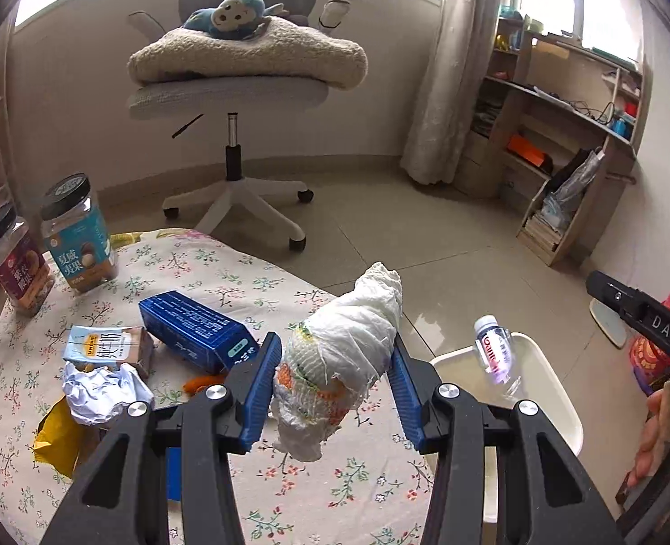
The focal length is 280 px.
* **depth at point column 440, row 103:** 40.5 in
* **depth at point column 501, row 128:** 44.8 in
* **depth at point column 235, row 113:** 26.9 in
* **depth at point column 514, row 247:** 42.5 in
